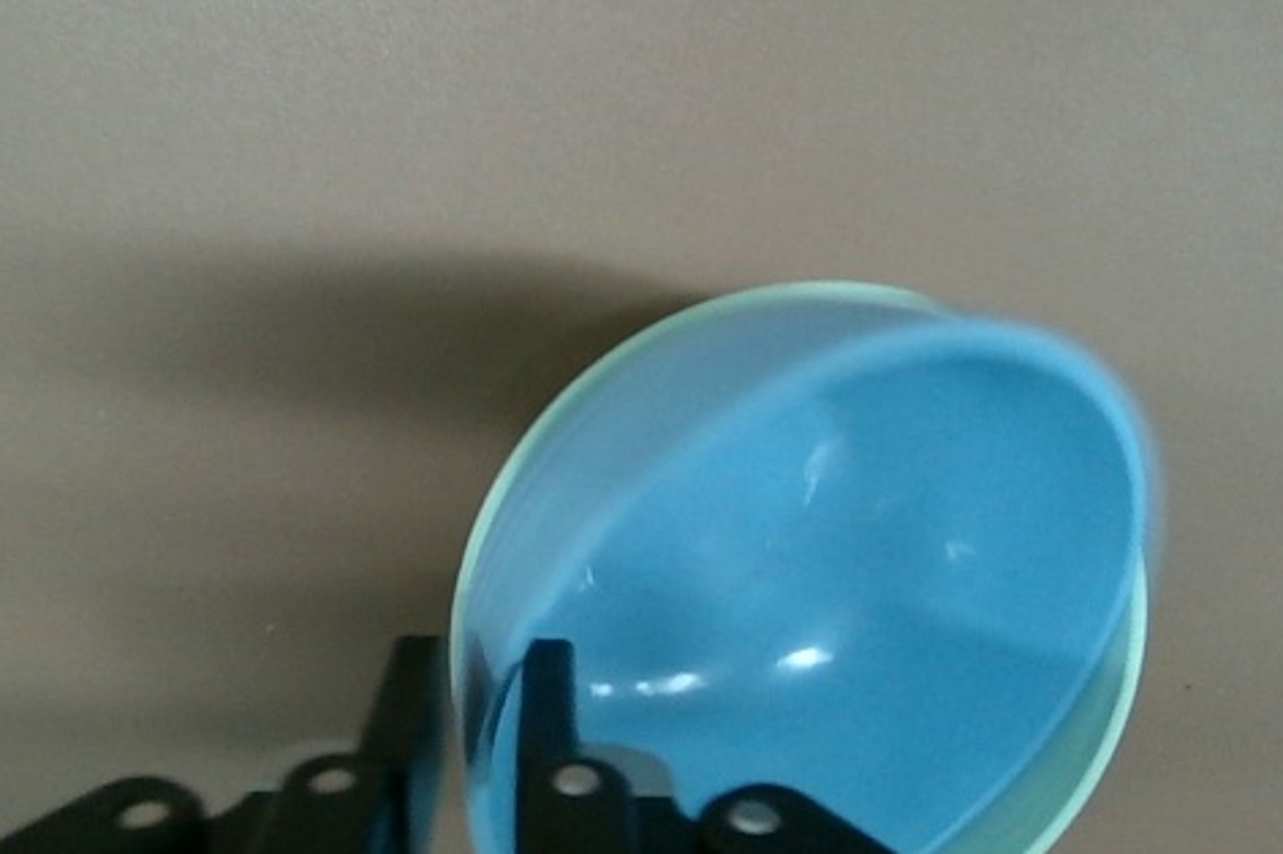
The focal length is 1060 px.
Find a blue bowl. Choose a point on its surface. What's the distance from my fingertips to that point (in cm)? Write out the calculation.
Where the fingertips would meet: pixel (480, 704), depth ≈ 16.4 cm
Blue bowl: pixel (830, 531), depth ≈ 19.4 cm
Forward = object depth − fingertip depth = 19.4 − 16.4 = 3.0 cm
Right of the fingertips ≈ 6.3 cm
Down from the fingertips ≈ -2.1 cm
Straight-line distance = √(forward² + right² + down²) = √(3.0² + 6.3² + (-2.1)²) = 7.3 cm
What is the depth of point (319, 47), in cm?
21.8
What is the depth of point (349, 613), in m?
0.243
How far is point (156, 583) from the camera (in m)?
0.235
